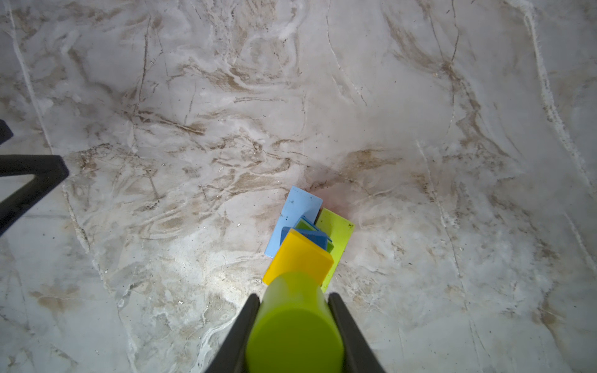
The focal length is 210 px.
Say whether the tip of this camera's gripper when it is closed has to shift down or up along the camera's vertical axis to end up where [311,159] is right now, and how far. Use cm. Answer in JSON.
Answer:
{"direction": "up", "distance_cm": 7.6}

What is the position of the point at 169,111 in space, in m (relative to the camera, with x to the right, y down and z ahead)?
(-0.137, -0.076, 0.231)

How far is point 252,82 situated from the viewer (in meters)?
0.228

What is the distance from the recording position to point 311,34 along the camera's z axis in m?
0.226

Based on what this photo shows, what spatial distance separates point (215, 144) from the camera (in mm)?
228

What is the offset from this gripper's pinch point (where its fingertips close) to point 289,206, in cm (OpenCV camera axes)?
(-0.3, -3.3, 8.3)

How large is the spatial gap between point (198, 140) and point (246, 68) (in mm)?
90

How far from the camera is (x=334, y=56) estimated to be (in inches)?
8.83

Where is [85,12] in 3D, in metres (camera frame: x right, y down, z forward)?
(-0.238, -0.184, 0.238)

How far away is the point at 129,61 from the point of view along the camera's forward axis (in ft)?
0.770

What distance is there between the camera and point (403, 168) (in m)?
0.218

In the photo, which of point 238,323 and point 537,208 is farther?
point 537,208

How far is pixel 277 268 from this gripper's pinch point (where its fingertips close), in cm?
2.5

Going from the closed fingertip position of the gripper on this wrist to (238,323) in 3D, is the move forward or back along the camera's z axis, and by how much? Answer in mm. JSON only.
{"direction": "back", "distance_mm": 21}

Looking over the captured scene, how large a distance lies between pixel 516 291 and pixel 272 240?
250 millimetres

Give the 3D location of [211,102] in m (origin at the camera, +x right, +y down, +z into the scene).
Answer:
(-0.091, -0.085, 0.229)

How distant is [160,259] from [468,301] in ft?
1.062

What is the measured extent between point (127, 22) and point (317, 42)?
0.216 meters

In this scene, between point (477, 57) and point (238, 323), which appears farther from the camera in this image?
point (477, 57)

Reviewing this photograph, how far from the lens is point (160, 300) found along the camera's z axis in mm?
226

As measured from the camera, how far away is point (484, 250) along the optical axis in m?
0.212

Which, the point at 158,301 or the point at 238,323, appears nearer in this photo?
the point at 238,323

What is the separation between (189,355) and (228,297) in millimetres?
72

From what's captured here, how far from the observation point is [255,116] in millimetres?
226

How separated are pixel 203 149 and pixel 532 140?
342 mm
